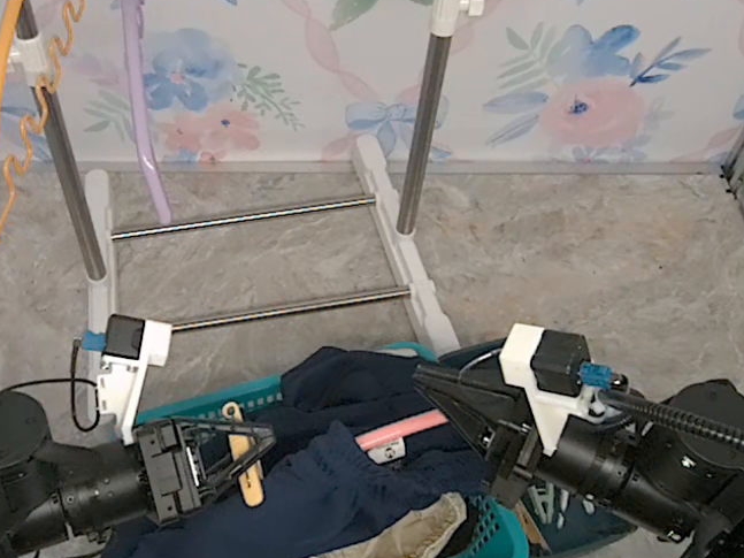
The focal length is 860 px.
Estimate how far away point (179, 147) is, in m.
1.246
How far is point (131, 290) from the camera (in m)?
1.100
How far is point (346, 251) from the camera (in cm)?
114.5
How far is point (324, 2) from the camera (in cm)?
107.6
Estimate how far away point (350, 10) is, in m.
1.082
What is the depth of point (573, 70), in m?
1.151
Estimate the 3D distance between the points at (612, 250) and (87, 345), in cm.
79.0
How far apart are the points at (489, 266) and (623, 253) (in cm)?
18.4
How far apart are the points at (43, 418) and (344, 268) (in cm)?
64.2
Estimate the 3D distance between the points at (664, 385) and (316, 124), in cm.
56.5
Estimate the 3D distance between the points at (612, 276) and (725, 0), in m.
0.367
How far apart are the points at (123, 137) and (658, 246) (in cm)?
75.5
